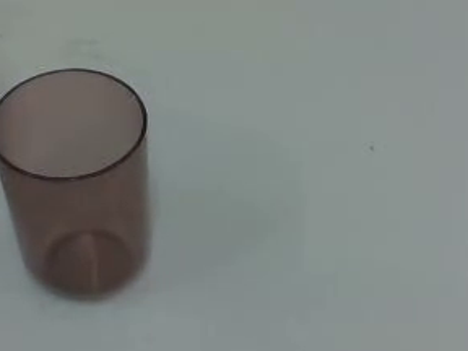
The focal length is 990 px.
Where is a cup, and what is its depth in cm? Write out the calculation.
Position in the image: (67, 129)
Edges: (67, 70), (70, 294)
Span in pixels = √((70 - 67)² + (294 - 70)²) = 224 px
Actual span ≈ 10.6 cm
Distance from the camera = focal length · actual span / span in pixels = 990 · 10.6 / 224 = 46.8 cm
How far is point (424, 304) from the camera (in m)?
0.475
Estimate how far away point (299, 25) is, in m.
0.618
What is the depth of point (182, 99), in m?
0.577
